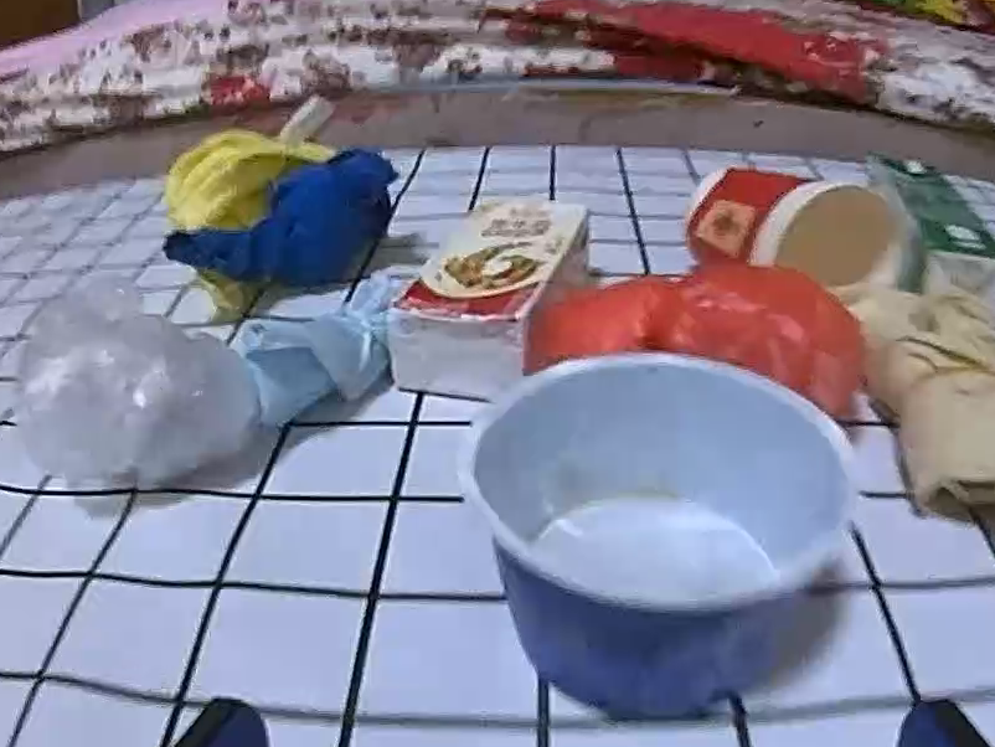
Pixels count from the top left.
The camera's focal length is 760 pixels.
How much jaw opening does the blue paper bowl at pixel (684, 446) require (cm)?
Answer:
Close to 8.0 centimeters.
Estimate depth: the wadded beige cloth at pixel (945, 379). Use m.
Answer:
It's about 0.220 meters away.
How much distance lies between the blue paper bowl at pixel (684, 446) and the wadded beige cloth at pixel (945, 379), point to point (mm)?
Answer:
roughly 94 millimeters
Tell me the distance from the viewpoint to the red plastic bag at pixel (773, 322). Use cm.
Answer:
About 21.0 centimeters.
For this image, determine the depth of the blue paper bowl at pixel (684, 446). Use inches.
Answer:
I'd say 7.8 inches.
